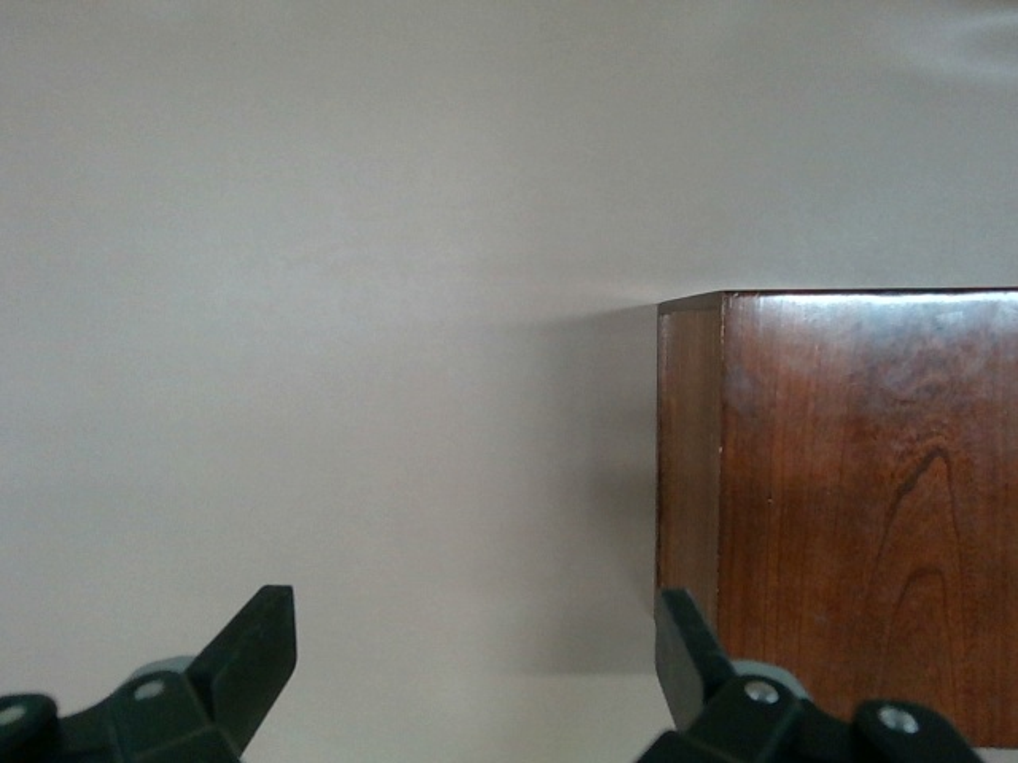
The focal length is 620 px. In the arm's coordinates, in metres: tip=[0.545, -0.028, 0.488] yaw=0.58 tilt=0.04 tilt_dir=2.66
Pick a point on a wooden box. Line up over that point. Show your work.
Wooden box: at (839, 425)
Spot straight below the gripper: (514, 423)
Offset right in the image ~ 0.236 m
Offset up in the image ~ 0.017 m
Image right, in the arm's axes = (cos(yaw), sin(yaw)) = (cos(0.58), sin(0.58)) = (0.836, 0.548)
Image up, in the arm's axes = (-sin(yaw), cos(yaw)) = (-0.548, 0.836)
Move = offset right * image right + offset up * image up = 0.236 * (0.836, 0.548) + 0.017 * (-0.548, 0.836) = (0.188, 0.144) m
Goal = tip + move = (0.545, -0.028) + (0.188, 0.144) = (0.733, 0.116) m
Distance to move = sqrt(0.188**2 + 0.144**2) = 0.237 m
Lined up before moving (within 0.02 m)? 0.237 >= 0.02, so no
